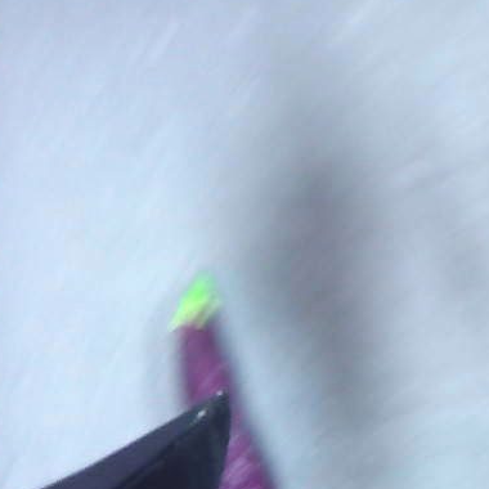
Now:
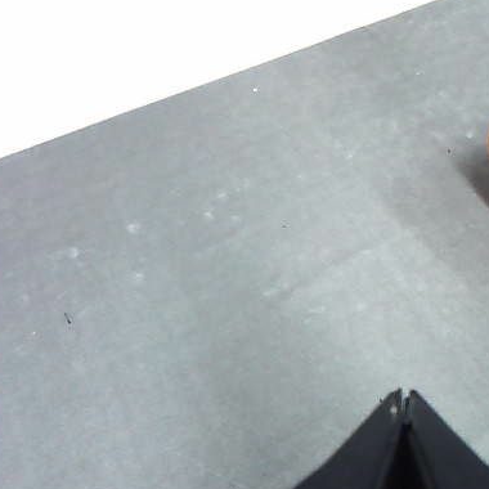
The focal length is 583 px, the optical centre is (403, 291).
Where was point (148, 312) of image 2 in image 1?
[241, 167]
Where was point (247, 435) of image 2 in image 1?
[338, 370]
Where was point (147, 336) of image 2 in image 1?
[235, 201]
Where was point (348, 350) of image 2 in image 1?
[483, 291]
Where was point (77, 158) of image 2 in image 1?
out of view
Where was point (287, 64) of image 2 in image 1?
out of view
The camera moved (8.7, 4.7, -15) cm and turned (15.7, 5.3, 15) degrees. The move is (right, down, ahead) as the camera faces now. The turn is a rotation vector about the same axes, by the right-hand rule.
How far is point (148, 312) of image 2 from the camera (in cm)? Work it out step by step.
In image 1: (241, 167)
Lens distortion: small
With the camera's turn undone = (241, 167) rotated by (-15.7, -5.3, -15) degrees = (177, 380)
Shift in y = 380 - 312 = 68 px
Pixels from centre = 380 - 291 = 89 px
Depth = (focal length * move down - pixels from centre * move ahead) / shift = (583 * 4.7 - 89 * (-15)) / 68 = (2740.1 - (-1335)) / 68 = 4075.1 / 68 = 59.9 cm
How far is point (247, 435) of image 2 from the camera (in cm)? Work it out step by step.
In image 1: (338, 370)
Lens distortion: small
With the camera's turn undone = (338, 370) rotated by (-15.7, -5.3, -15) degrees = (322, 568)
Shift in y = 568 - 435 = 133 px
Pixels from centre = 568 - 291 = 277 px
Depth = (focal length * move down - pixels from centre * move ahead) / shift = (583 * 4.7 - 277 * (-15)) / 133 = (2740.1 - (-4155)) / 133 = 6895.1 / 133 = 51.8 cm
